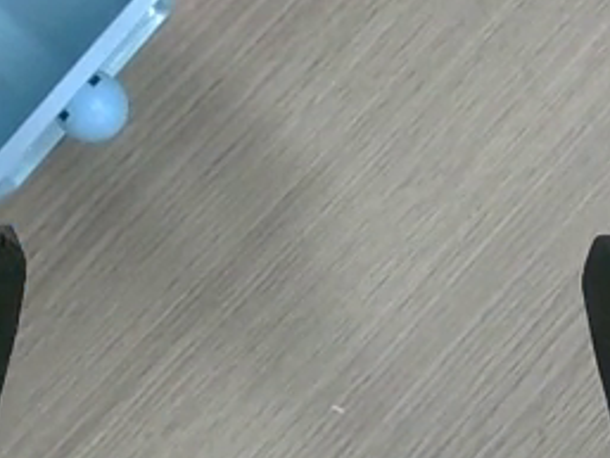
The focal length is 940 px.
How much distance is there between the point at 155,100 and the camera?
28.7 centimetres

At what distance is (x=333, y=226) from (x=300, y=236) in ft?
0.037

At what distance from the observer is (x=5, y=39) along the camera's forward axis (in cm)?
27.2

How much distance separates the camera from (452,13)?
0.985 ft

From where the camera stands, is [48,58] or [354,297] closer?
[48,58]

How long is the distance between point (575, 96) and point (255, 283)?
125 mm

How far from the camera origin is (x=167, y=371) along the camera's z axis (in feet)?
0.972

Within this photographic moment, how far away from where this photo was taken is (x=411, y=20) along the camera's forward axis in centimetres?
29.8

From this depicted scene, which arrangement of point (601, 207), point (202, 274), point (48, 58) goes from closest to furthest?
1. point (48, 58)
2. point (202, 274)
3. point (601, 207)

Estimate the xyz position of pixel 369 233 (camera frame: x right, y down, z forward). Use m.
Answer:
(0.021, 0.001, 0.303)

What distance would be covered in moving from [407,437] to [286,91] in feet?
0.393

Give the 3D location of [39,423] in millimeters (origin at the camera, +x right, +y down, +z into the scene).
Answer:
(-80, 58, 291)

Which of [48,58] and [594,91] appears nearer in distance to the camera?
[48,58]

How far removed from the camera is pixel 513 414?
1.045 feet

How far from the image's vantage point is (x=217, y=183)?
293 millimetres

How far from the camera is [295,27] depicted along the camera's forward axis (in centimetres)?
29.2

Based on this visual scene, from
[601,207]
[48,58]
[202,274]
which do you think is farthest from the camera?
[601,207]

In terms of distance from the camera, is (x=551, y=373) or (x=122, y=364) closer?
(x=122, y=364)

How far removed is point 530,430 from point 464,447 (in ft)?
0.079

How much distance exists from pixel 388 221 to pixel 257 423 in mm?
76

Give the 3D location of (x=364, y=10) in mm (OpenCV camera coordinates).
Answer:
(19, -70, 295)

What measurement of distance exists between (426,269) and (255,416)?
0.236 feet

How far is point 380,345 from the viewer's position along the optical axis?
308 mm
